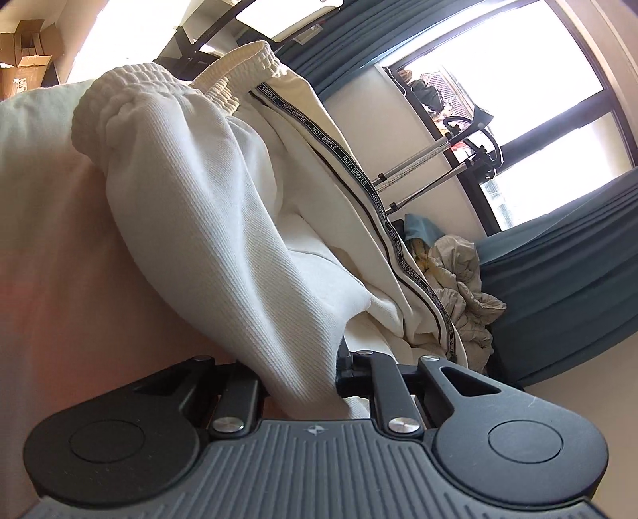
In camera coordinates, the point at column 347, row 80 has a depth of 1.435 meters.
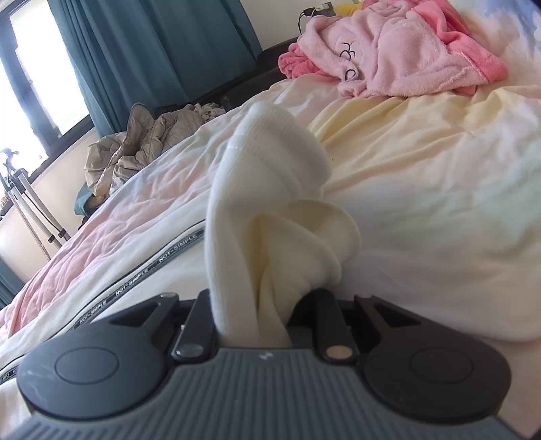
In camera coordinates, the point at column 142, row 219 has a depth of 0.337 meters.
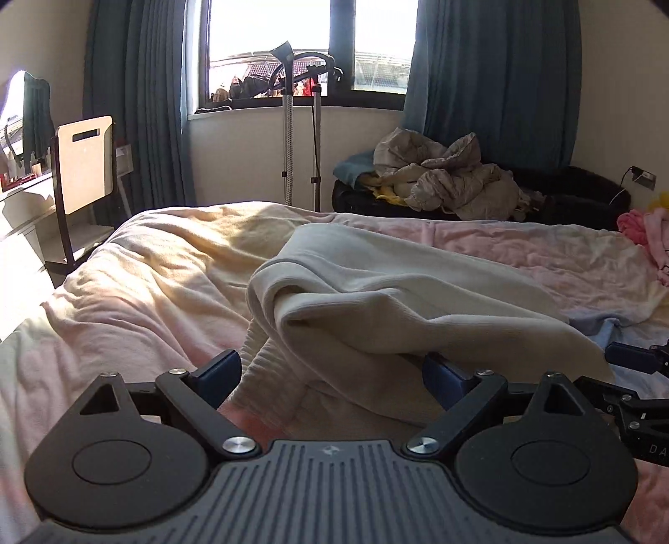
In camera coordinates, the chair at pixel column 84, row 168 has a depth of 0.865 meters.
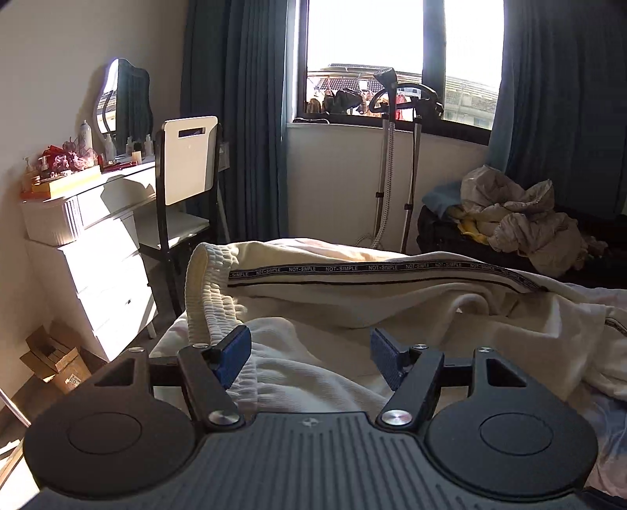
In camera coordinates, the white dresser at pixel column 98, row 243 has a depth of 0.817 meters.
